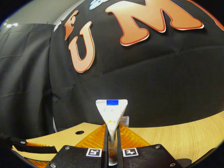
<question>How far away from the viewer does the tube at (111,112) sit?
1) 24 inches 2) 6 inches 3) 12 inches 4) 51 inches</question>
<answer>2)</answer>
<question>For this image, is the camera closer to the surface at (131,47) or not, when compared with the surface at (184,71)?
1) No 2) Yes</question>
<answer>1)</answer>
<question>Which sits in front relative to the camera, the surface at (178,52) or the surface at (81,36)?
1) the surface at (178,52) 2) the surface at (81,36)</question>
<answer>1)</answer>
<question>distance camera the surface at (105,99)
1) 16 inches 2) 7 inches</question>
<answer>1)</answer>
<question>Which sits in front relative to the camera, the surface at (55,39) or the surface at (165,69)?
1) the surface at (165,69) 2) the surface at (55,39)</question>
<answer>1)</answer>
